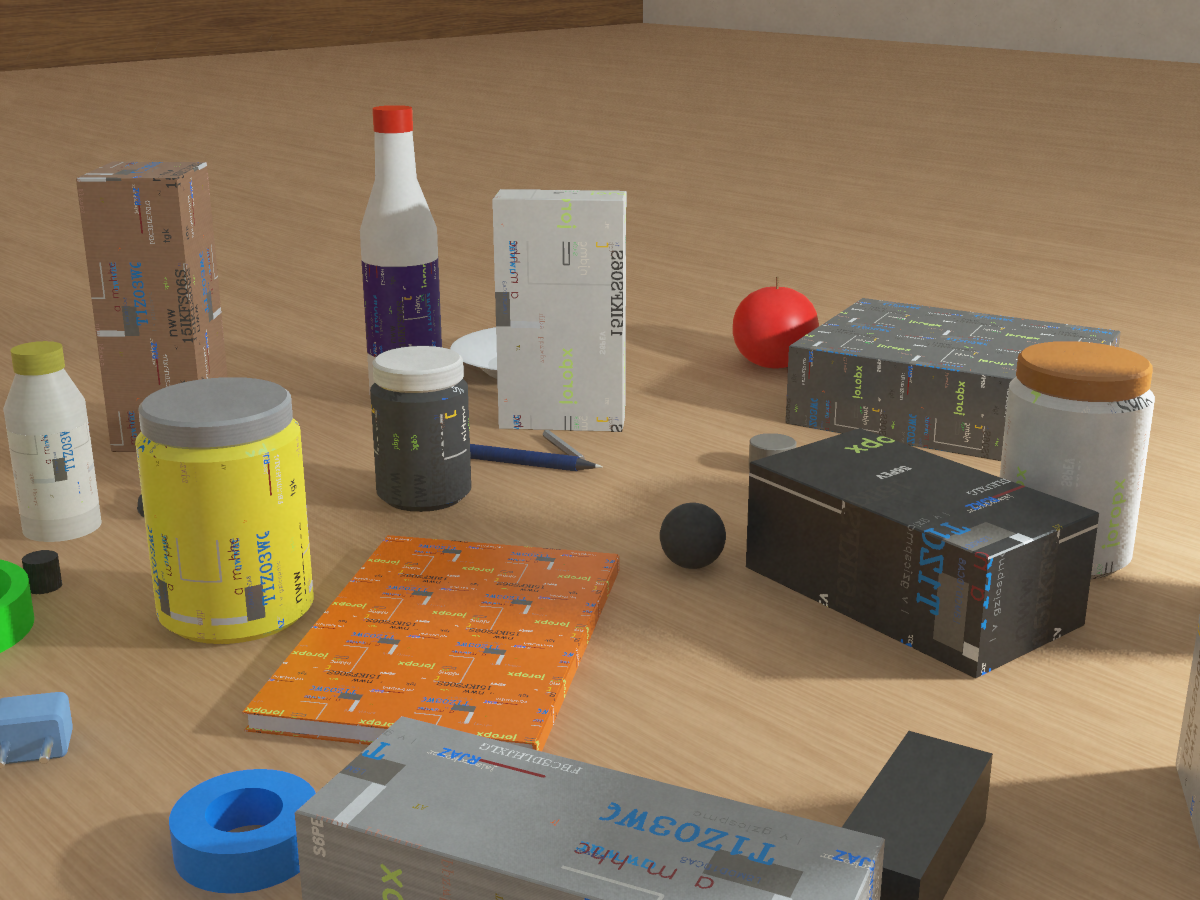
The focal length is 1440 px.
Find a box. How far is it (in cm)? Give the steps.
Pixel: (560, 309)
Endpoints: (558, 190), (558, 430)
Size in the image = 430 - 190 = 240 px
Physical size ~ 18.1 cm
Distance from the camera = focal length * physical size / size in the image = 1440 * 18.1 / 240 = 108.6 cm
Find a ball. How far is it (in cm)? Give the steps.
Pixel: (692, 535)
Endpoints: (660, 536), (725, 536)
Size in the image = 725 - 660 = 65 px
Physical size ~ 3.8 cm
Distance from the camera = focal length * physical size / size in the image = 1440 * 3.8 / 65 = 84.2 cm
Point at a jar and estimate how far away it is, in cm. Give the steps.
Pixel: (1083, 435)
Endpoints: (1003, 448), (1144, 468)
Size in the image = sqrt((1144 - 1003)**2 + (468 - 448)**2) = 142 px
Physical size ~ 7.9 cm
Distance from the camera = focal length * physical size / size in the image = 1440 * 7.9 / 142 = 80.1 cm
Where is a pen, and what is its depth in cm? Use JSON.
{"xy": [530, 458], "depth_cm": 102.1}
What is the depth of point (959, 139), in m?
2.473
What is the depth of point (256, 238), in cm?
173.8
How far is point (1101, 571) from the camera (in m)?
0.845
